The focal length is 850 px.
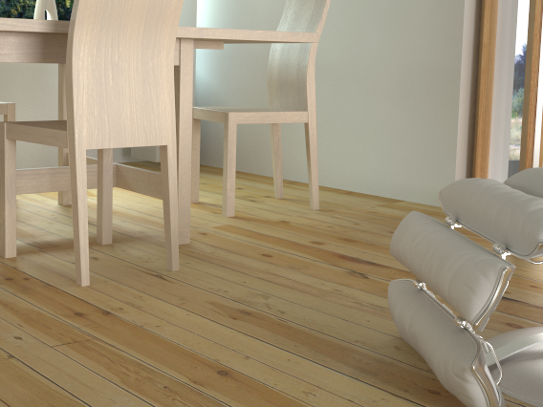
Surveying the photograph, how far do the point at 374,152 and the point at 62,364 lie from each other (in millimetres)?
2695

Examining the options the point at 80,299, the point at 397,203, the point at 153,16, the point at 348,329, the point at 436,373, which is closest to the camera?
the point at 436,373

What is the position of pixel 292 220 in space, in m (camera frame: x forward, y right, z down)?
(3.52, 0.08, 0.07)

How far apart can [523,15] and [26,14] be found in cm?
318

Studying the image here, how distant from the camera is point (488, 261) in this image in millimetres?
1558

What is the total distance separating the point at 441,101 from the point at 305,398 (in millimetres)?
2500

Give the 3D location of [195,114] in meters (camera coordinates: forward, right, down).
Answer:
(3.76, -0.34, -0.40)

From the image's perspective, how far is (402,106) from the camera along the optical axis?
408cm

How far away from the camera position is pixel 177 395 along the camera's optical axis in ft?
5.44

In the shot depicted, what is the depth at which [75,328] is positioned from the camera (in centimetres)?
203

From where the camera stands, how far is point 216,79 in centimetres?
511

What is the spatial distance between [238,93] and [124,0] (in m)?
2.61

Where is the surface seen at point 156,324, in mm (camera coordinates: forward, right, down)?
(2085, -284, 296)

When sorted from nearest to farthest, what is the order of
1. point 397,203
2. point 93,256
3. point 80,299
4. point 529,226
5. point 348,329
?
point 529,226 < point 348,329 < point 80,299 < point 93,256 < point 397,203

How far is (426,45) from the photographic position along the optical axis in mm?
3944

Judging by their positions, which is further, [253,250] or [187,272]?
[253,250]

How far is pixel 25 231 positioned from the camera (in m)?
3.10

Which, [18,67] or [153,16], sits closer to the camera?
[153,16]

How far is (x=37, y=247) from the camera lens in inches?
112

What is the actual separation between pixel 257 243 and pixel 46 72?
92.2 inches

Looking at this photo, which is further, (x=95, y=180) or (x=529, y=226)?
(x=95, y=180)

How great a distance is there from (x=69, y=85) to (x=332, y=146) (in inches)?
89.9

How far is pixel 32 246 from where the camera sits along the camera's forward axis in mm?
2860
